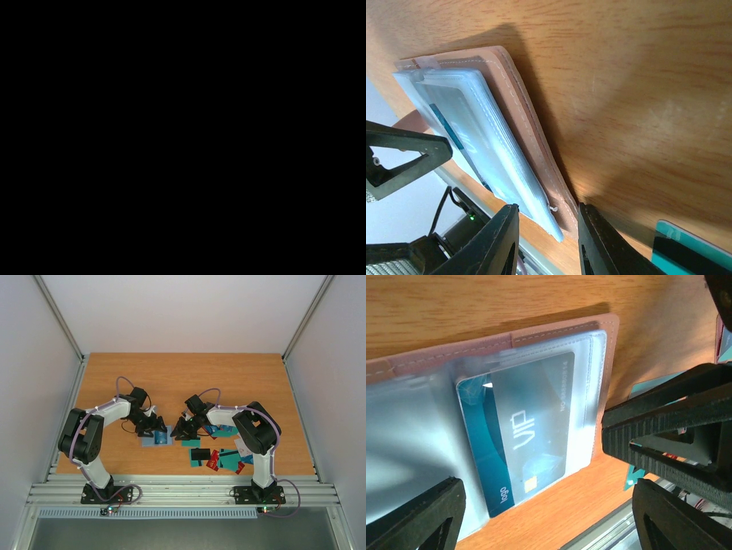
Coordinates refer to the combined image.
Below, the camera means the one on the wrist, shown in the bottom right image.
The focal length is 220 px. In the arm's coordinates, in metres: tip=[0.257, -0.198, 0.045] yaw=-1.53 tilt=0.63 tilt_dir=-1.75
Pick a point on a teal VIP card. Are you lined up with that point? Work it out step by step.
Teal VIP card: at (509, 441)
Where the gripper would land if it went straight down: (518, 454)
Error right in the picture ≈ -0.005 m
Error up in the picture ≈ 0.010 m
Picture right, in the arm's axes = (cos(yaw), sin(yaw)) = (cos(-1.53), sin(-1.53)) = (0.041, -0.999)
Picture up, in the arm's axes = (-sin(yaw), cos(yaw)) = (0.999, 0.041)
Move = error right × picture right + error up × picture up = -0.005 × (0.041, -0.999) + 0.010 × (0.999, 0.041) = (0.010, 0.005) m
Target = tip + move = (0.257, -0.198) + (0.010, 0.005) = (0.267, -0.193) m
Length of the move = √(0.010² + 0.005²) = 0.011 m
Lined up (within 0.02 m)? 0.011 < 0.02, so yes
